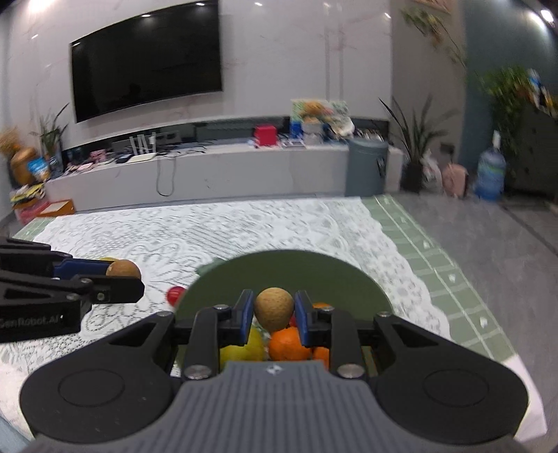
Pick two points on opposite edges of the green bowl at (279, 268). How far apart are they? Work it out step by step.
Physical size ≈ 18.5 cm
Edges: (191, 284), (379, 286)
Size in the image = √((379 - 191)² + (286 - 284)²) = 188 px
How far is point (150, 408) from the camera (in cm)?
3.9
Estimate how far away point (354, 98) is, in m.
1.603
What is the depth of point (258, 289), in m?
0.302
